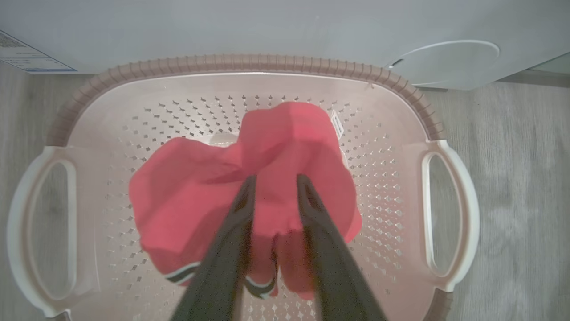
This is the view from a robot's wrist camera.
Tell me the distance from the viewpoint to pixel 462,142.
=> Approximately 40 cm.
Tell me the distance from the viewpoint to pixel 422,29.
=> Approximately 21 cm.
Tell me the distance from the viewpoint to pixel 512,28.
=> Approximately 20 cm.
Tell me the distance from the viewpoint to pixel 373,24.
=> Approximately 20 cm.
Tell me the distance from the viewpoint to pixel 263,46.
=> Approximately 24 cm.
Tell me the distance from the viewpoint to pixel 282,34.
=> Approximately 22 cm.
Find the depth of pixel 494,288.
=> Pixel 494,288 sits about 40 cm away.
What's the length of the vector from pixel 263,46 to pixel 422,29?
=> It comes to 16 cm.
